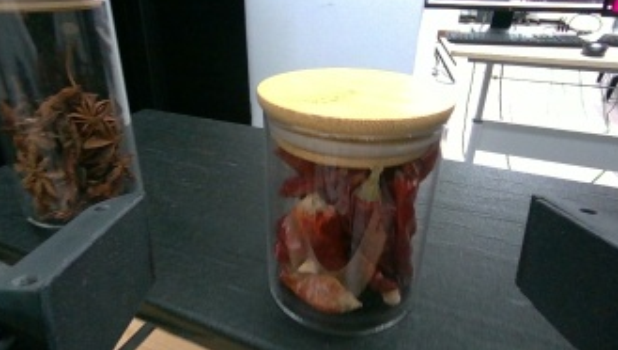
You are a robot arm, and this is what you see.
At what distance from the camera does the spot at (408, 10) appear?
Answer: 1844 millimeters.
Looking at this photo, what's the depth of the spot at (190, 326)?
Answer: 158 millimeters.
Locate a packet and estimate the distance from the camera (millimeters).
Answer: Packet not found.
